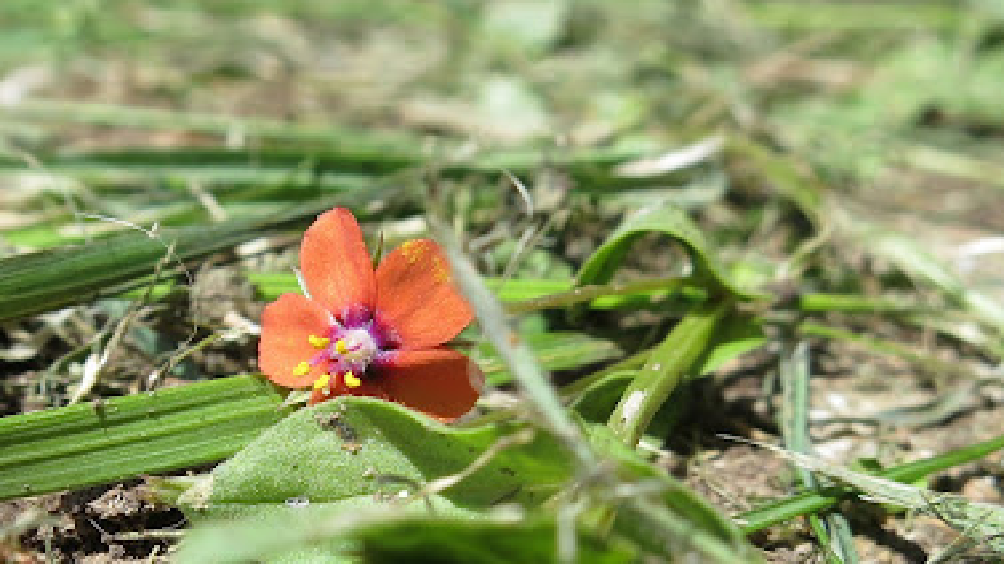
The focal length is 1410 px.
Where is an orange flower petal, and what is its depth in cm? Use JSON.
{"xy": [419, 296], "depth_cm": 6.8}
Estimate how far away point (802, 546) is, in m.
0.071
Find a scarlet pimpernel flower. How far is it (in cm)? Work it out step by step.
Pixel: (371, 323)
Edge pixels: (286, 293), (480, 376)
Span in pixels = √((480 − 286)² + (376 − 293)²) = 211 px
Physical span ≈ 1.0 cm
Depth = focal length × physical span ÷ span in pixels = 1410 × 1.0 ÷ 211 = 6.7 cm
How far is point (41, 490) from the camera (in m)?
0.067
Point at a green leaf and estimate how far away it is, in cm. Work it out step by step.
Pixel: (368, 472)
Edge pixels: (182, 498), (560, 453)
Span in pixels = √((560 − 182)² + (498 − 453)²) = 381 px
Physical span ≈ 1.7 cm
Depth = focal length × physical span ÷ span in pixels = 1410 × 1.7 ÷ 381 = 6.3 cm
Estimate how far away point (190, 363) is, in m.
0.078
